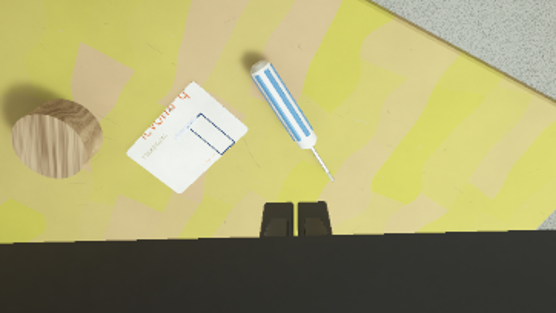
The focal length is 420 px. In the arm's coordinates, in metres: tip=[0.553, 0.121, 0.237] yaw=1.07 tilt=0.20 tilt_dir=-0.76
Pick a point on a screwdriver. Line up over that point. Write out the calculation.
Screwdriver: pixel (286, 108)
Where the gripper would land: (304, 74)
Gap right in the image ~ -0.012 m
Gap up in the image ~ -0.019 m
Image right, in the arm's axes = (cos(yaw), sin(yaw)) = (cos(1.07), sin(1.07)) = (0.480, 0.877)
Image up, in the arm's axes = (-sin(yaw), cos(yaw)) = (-0.877, 0.480)
Move = gap right * image right + gap up * image up = -0.012 * (0.480, 0.877) + (-0.019) * (-0.877, 0.480) = (0.011, -0.020) m
Target = tip + move = (0.553, 0.121) + (0.011, -0.020) = (0.564, 0.101) m
Distance to move = sqrt(0.011**2 + (-0.020)**2) = 0.023 m
Already lined up (within 0.02 m)? 0.023 >= 0.02, so no
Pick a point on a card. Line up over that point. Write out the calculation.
Card: pixel (186, 138)
Where the gripper would land: (304, 74)
Gap right in the image ~ -0.091 m
Gap up in the image ~ -0.051 m
Image right, in the arm's axes = (cos(yaw), sin(yaw)) = (cos(1.07), sin(1.07)) = (0.480, 0.877)
Image up, in the arm's axes = (-sin(yaw), cos(yaw)) = (-0.877, 0.480)
Move = gap right * image right + gap up * image up = -0.091 * (0.480, 0.877) + (-0.051) * (-0.877, 0.480) = (0.001, -0.104) m
Target = tip + move = (0.553, 0.121) + (0.001, -0.104) = (0.554, 0.017) m
Distance to move = sqrt(0.001**2 + (-0.104)**2) = 0.104 m
Already lined up (within 0.02 m)? 0.104 >= 0.02, so no
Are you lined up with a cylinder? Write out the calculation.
Cylinder: pixel (57, 138)
Where the gripper would land: (304, 74)
Gap right in the image ~ -0.173 m
Gap up in the image ~ -0.036 m
Image right, in the arm's axes = (cos(yaw), sin(yaw)) = (cos(1.07), sin(1.07)) = (0.480, 0.877)
Image up, in the arm's axes = (-sin(yaw), cos(yaw)) = (-0.877, 0.480)
Move = gap right * image right + gap up * image up = -0.173 * (0.480, 0.877) + (-0.036) * (-0.877, 0.480) = (-0.051, -0.169) m
Target = tip + move = (0.553, 0.121) + (-0.051, -0.169) = (0.502, -0.048) m
Distance to move = sqrt((-0.051)**2 + (-0.169)**2) = 0.177 m
Lined up (within 0.02 m)? 0.177 >= 0.02, so no
